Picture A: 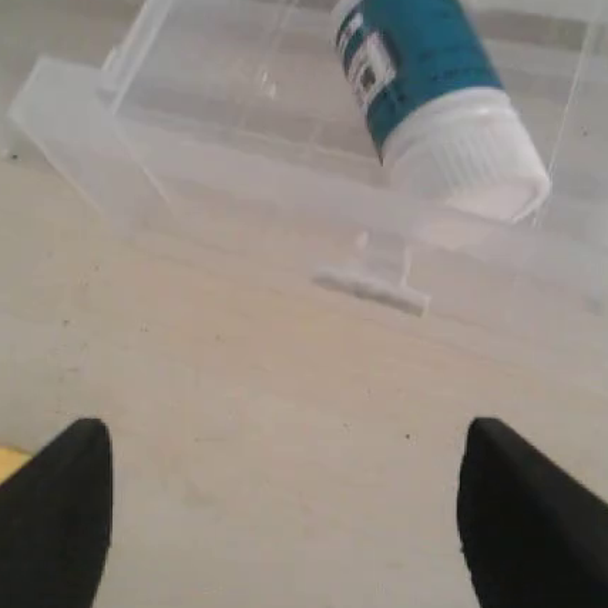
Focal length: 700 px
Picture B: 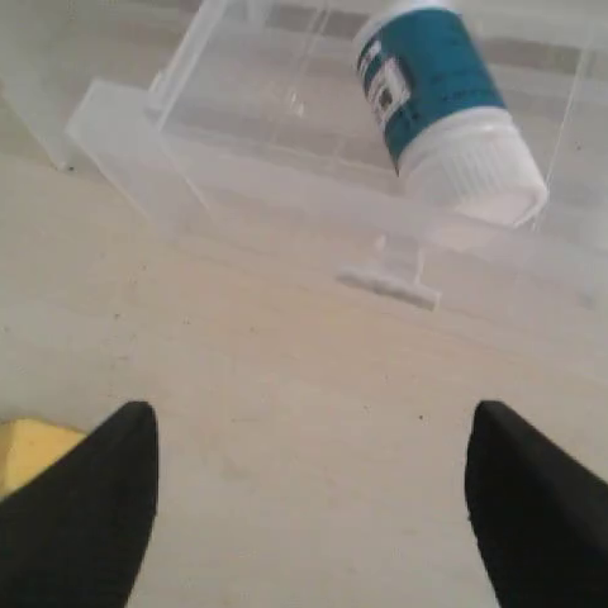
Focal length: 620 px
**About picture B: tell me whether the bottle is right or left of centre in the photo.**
right

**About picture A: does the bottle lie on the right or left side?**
right

